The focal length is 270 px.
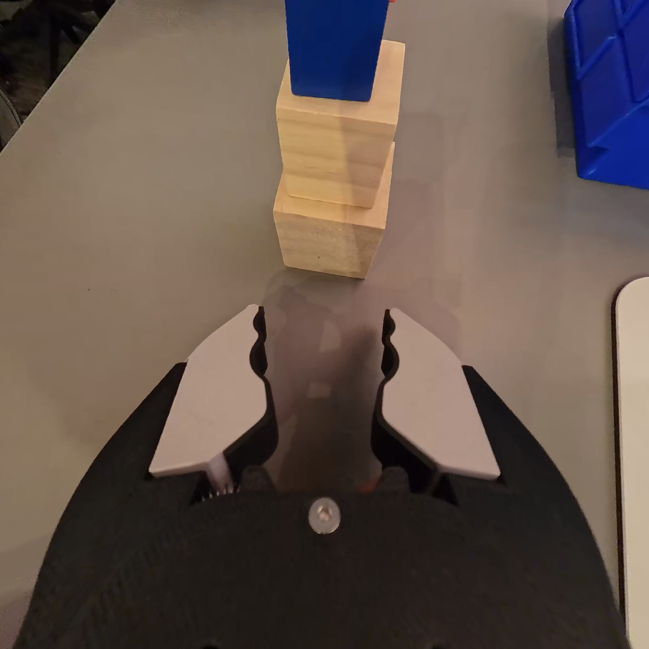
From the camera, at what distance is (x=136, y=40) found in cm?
22.0

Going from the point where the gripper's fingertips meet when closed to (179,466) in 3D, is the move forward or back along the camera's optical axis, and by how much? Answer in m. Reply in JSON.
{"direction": "back", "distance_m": 0.083}

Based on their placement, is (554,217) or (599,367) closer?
(599,367)

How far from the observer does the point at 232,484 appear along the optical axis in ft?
0.224

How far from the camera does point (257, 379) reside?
84 millimetres

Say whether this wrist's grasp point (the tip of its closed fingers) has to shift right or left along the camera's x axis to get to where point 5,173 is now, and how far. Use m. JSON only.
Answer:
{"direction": "left", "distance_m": 0.211}

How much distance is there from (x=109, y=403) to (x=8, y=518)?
61mm

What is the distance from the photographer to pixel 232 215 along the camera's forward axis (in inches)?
6.98

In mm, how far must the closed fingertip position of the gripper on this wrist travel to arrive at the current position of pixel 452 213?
115

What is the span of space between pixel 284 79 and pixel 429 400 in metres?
0.111

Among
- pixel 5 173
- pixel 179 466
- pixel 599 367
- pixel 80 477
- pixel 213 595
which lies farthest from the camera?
pixel 5 173

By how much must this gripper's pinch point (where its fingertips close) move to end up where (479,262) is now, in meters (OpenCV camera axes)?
(0.098, -0.032, 0.028)

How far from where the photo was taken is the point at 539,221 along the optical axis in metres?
0.183

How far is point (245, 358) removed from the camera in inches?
3.64

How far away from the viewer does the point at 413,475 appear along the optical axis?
6.8cm

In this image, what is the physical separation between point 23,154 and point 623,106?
0.369m

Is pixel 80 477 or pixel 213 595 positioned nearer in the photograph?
pixel 213 595

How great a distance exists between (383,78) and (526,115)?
199mm

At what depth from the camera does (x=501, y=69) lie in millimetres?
225

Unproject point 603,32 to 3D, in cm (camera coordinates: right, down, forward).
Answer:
(17.6, -18.4, 17.2)

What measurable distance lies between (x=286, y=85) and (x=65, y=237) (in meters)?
0.169

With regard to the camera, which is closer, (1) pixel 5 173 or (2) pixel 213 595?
(2) pixel 213 595

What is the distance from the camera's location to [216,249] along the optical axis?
0.170 m

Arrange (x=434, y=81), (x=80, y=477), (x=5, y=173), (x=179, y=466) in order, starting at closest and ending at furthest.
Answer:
(x=179, y=466), (x=80, y=477), (x=5, y=173), (x=434, y=81)

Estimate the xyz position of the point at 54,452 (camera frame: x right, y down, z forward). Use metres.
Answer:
(-0.133, 0.063, 0.134)

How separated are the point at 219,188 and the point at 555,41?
1.040ft

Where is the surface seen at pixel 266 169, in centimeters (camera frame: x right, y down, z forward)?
(-4.0, -10.7, 18.9)
